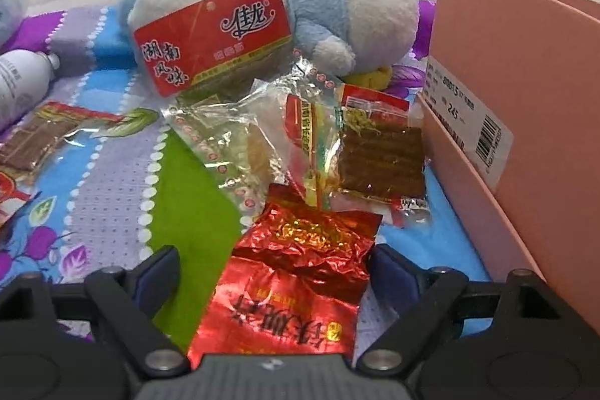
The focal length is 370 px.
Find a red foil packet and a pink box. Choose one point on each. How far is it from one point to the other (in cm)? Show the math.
Red foil packet: pixel (294, 275), depth ≈ 13.9 cm
Pink box: pixel (569, 135), depth ≈ 9.5 cm
Difference in the image plane ≈ 10.4 cm
Depth difference = 13.9 - 9.5 = 4.4 cm
Distance = √(difference in the image plane² + depth difference²) = √(10.4² + 4.4²) = 11.3 cm
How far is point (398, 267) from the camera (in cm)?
10.9
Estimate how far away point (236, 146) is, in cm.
19.6
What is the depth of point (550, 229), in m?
0.105
